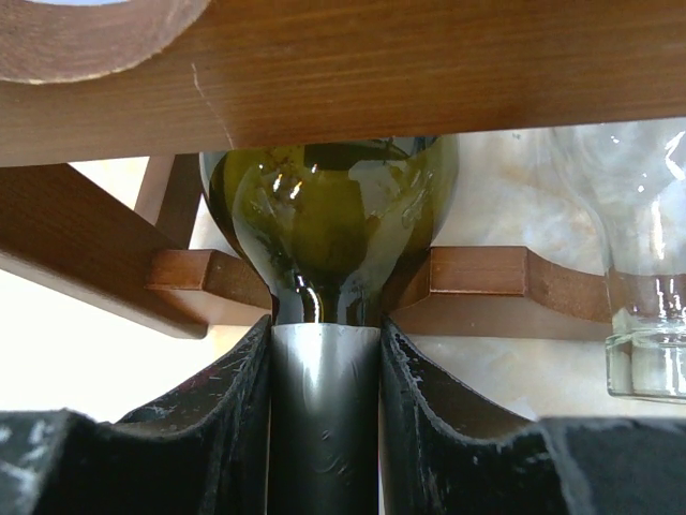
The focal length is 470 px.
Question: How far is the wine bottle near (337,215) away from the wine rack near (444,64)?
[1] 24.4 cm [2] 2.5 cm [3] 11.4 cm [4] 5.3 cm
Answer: [4]

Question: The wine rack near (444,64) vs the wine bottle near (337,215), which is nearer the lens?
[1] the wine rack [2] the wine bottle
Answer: [1]

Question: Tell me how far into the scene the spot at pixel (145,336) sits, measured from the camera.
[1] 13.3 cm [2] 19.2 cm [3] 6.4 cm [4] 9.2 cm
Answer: [2]

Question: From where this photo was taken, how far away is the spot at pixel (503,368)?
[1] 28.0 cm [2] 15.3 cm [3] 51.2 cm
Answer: [2]

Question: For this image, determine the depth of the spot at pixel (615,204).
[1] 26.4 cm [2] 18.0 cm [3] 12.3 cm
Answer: [3]

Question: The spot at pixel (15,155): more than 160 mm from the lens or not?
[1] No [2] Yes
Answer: [1]

